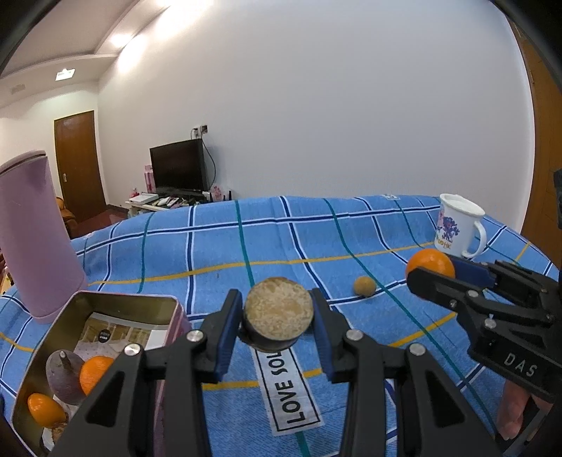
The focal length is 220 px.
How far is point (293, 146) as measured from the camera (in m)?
1.301

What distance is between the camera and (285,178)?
4.673 ft

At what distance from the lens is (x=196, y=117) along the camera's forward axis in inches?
60.61

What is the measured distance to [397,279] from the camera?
0.252 m

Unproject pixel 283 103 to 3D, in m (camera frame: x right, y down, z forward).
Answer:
(0.053, -0.893, 1.199)

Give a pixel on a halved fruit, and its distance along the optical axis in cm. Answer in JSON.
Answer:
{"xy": [278, 309], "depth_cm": 10.0}

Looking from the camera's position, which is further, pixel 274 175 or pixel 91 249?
pixel 274 175

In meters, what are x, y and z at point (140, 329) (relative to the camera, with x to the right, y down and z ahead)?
(-0.143, 0.095, 0.181)

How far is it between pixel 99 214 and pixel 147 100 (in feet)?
8.144

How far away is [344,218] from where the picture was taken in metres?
0.347

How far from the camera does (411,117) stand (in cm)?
87.6

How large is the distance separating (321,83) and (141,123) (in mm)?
2105

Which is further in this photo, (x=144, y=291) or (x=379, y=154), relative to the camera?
(x=379, y=154)

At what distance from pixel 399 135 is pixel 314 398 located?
4.225 feet

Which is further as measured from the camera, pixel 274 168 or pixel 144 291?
pixel 274 168

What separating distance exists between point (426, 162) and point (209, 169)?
1.615 meters

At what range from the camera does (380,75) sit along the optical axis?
843 millimetres

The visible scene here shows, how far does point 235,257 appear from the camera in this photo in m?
0.284
